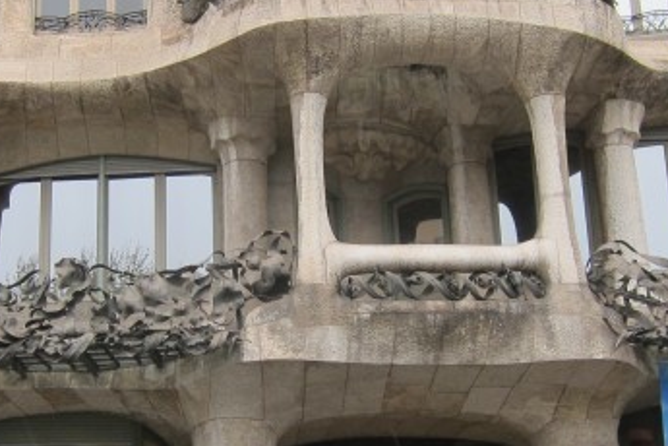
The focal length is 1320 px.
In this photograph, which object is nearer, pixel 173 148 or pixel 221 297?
pixel 221 297

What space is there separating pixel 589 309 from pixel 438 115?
13.4ft

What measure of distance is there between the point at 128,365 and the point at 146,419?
1.52 meters

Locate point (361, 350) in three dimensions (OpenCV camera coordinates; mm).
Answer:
(322, 1521, 15768)

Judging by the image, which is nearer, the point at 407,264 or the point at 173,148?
the point at 407,264

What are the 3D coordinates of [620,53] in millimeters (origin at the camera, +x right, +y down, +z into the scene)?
(3815, -2251, 17880)

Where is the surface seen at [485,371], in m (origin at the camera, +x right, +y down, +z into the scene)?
(1.85, 1.83, 16.24)

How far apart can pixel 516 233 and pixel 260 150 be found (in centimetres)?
393

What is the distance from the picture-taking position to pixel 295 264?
53.0 ft

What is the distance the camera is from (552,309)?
16.1 m

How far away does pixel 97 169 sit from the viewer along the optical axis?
756 inches

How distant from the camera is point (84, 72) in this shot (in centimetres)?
1837

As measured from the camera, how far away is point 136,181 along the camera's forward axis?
19.2m

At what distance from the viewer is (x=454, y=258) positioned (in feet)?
53.5

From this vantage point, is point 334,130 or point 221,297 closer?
point 221,297

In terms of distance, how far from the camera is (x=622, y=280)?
650 inches

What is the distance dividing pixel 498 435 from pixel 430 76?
16.7 ft

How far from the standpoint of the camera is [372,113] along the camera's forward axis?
1886 centimetres

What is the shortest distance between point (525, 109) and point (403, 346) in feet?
13.6

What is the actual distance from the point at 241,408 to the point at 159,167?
443cm

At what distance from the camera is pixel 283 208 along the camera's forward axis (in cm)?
1902
